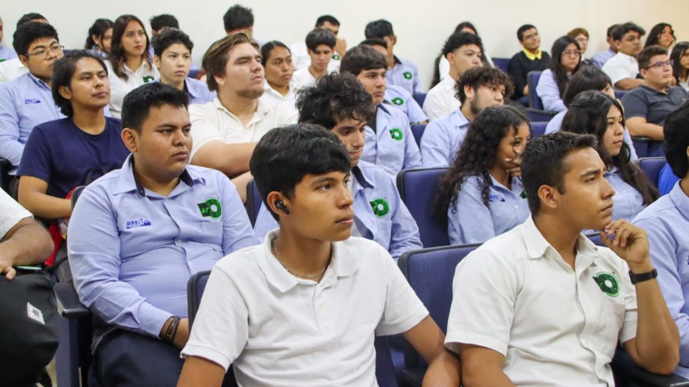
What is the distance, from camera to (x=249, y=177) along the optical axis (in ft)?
8.86

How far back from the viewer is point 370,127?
10.7 feet

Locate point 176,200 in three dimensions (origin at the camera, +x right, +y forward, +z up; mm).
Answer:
(-488, 2092, -19)

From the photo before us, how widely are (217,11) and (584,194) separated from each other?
4651 mm

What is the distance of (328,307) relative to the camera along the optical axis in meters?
1.48

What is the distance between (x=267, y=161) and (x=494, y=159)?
122 centimetres

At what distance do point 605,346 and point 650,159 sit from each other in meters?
1.57

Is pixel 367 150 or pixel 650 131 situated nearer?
pixel 367 150

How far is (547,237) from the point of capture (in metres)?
1.70

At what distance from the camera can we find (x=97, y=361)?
183cm

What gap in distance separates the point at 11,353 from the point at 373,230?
1160mm

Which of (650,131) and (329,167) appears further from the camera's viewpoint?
(650,131)

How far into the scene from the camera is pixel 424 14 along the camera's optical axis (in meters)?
7.00

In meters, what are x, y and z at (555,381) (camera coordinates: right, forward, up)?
(0.46, 1.56, -0.41)

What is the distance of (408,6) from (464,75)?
347cm

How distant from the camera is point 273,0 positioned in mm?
6047

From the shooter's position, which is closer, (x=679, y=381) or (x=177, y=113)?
(x=679, y=381)

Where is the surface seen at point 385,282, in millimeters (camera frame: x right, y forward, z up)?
(88, 1553, -192)

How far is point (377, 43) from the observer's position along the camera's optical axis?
17.1 ft

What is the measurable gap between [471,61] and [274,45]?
137 cm

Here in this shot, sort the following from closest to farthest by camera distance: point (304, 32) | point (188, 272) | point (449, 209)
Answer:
point (188, 272) < point (449, 209) < point (304, 32)

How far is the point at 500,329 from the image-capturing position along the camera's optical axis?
1.54m

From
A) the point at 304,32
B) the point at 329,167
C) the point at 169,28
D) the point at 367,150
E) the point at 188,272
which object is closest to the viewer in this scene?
the point at 329,167
